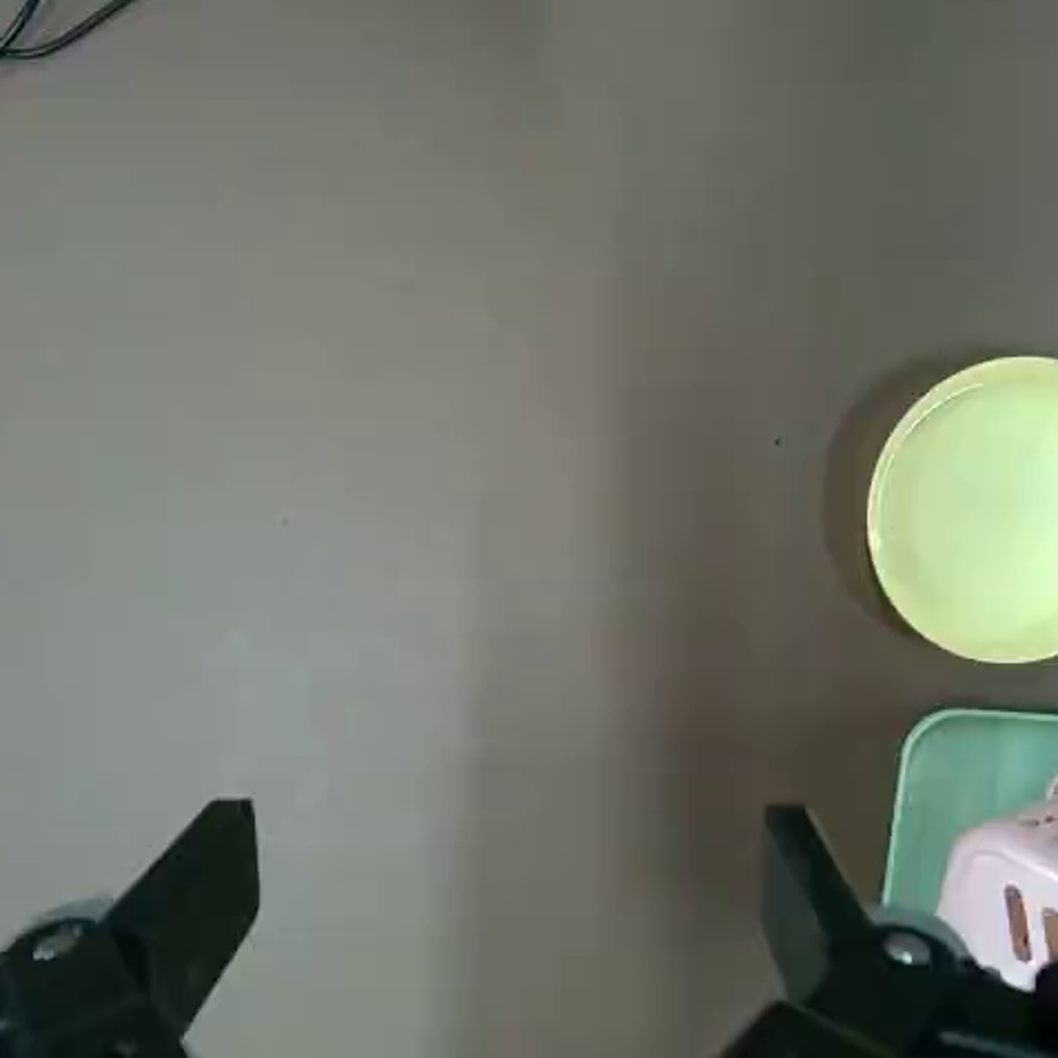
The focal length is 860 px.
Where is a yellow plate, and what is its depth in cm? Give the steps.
Position in the image: (1016, 504)
Edges: (1016, 358), (1016, 662)
Size in pixels = 662 - 358 = 304 px
Physical size ~ 18.4 cm
Depth = focal length * physical size / size in pixels = 860 * 18.4 / 304 = 52.1 cm
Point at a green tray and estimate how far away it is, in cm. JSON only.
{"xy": [972, 764], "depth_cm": 54.5}
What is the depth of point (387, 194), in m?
0.499
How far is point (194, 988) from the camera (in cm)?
11.8
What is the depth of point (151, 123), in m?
0.490
